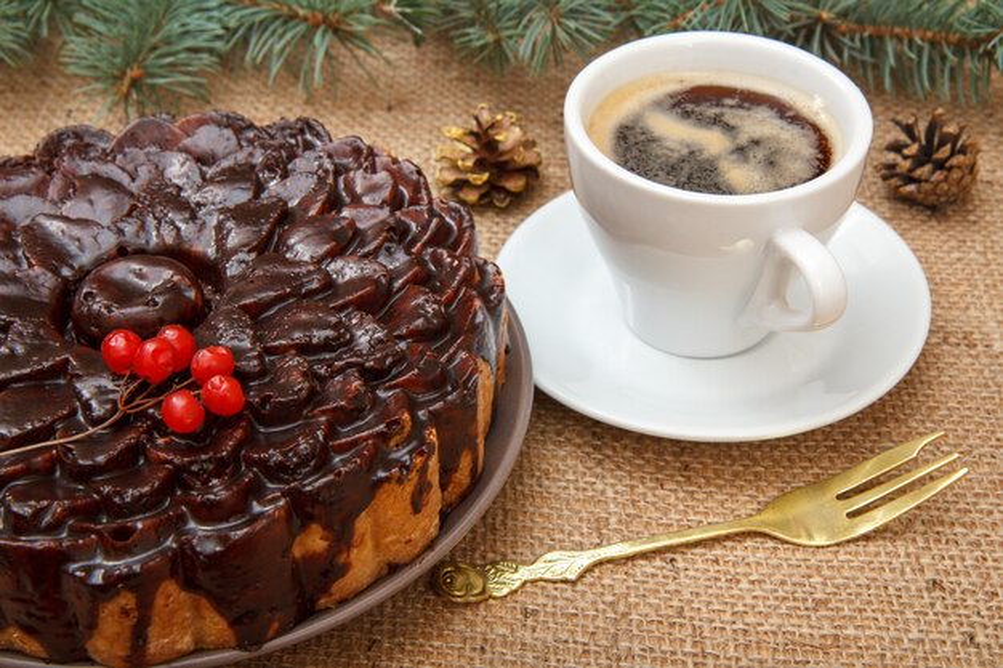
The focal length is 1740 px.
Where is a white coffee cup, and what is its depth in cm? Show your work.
Pixel: (715, 234)
Edge pixels: (689, 32), (741, 350)
Apparent size = √((741 − 689)² + (350 − 32)²) = 322 px
Physical size ≈ 9.3 cm
Distance = focal length × physical size ÷ apparent size = 1740 × 9.3 ÷ 322 = 50.3 cm
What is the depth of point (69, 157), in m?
0.501
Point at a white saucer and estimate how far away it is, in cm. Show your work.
Pixel: (713, 385)
Edge pixels: (527, 330), (918, 353)
Apparent size = √((918 − 527)² + (353 − 330)²) = 392 px
Physical size ≈ 12.0 cm
Distance = focal length × physical size ÷ apparent size = 1740 × 12.0 ÷ 392 = 53.3 cm
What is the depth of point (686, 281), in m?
0.508
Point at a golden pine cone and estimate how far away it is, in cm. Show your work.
Pixel: (487, 160)
Edge pixels: (436, 178), (535, 143)
Apparent size = √((535 − 436)² + (178 − 143)²) = 105 px
Physical size ≈ 3.7 cm
Distance = focal length × physical size ÷ apparent size = 1740 × 3.7 ÷ 105 = 61.3 cm
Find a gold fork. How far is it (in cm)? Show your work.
Pixel: (774, 519)
Edge pixels: (438, 591), (966, 471)
Apparent size = √((966 − 438)² + (591 − 471)²) = 541 px
Physical size ≈ 15.4 cm
Distance = focal length × physical size ÷ apparent size = 1740 × 15.4 ÷ 541 = 49.5 cm
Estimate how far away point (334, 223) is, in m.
0.480
